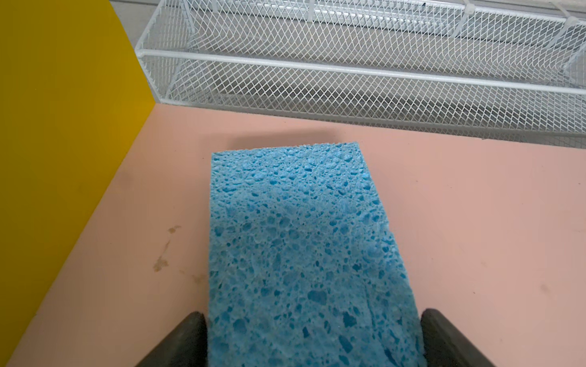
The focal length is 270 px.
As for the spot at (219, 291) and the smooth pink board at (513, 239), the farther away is the smooth pink board at (513, 239).
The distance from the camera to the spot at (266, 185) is 4.5 inches.
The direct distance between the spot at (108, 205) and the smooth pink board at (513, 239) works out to 7.7 inches.
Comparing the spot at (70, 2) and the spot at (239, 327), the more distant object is the spot at (70, 2).
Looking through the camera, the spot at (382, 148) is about 6.3 inches away.
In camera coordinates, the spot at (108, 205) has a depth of 5.2 inches.
